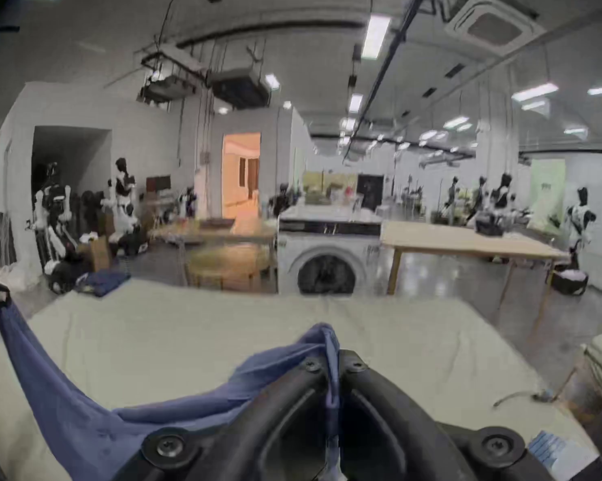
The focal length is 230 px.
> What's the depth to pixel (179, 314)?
Close to 78.1cm.
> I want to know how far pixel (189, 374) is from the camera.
Its depth is about 50.3cm.
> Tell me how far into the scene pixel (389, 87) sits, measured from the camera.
About 682.0cm.
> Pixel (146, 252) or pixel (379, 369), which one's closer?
It's pixel (379, 369).
